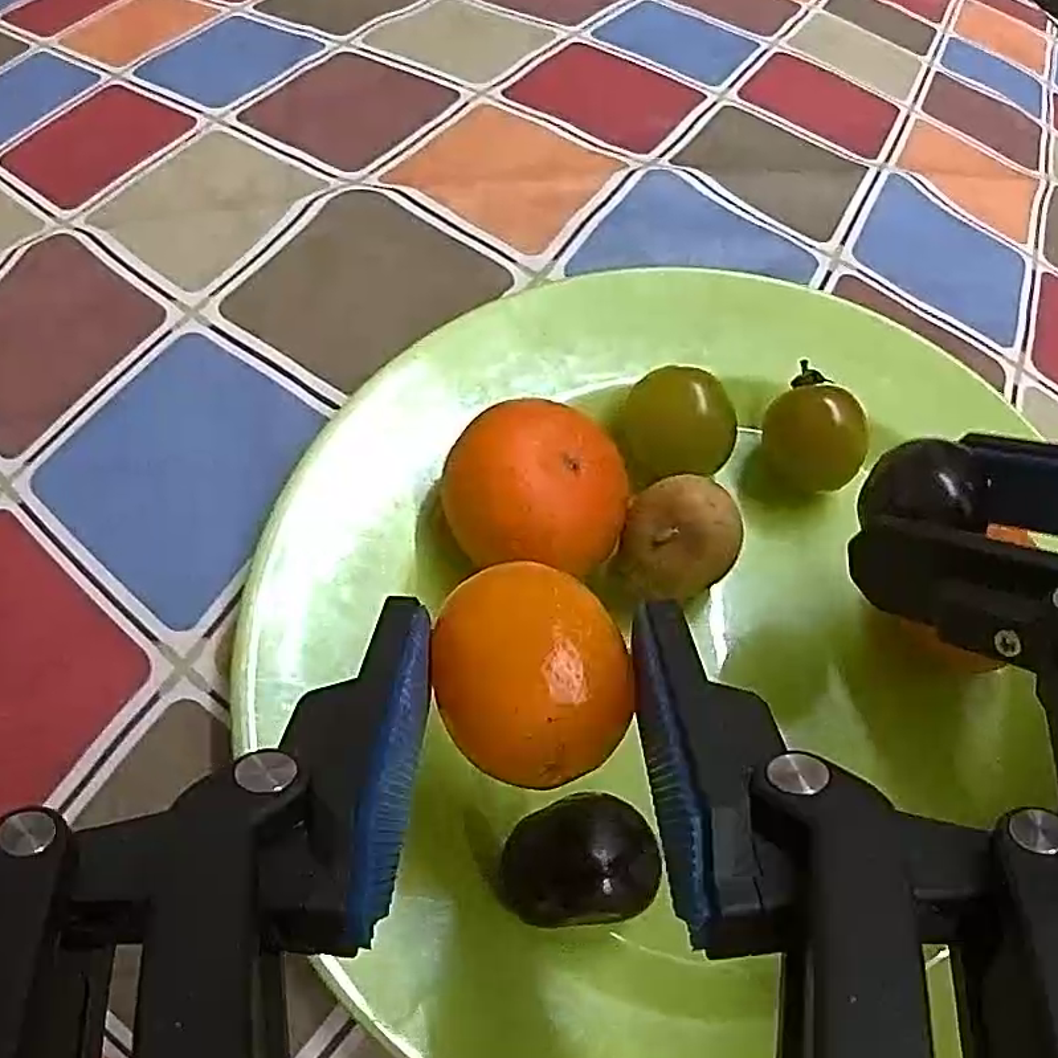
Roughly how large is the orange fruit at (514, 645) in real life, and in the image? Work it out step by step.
Physical span ~ 3.3 cm
Edge pixels: (478, 572), (580, 775)
Apparent span = sqrt((580 - 478)**2 + (775 - 572)**2) = 227 px
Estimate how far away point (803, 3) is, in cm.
41.6
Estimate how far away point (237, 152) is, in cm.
27.9
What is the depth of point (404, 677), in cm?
9.6
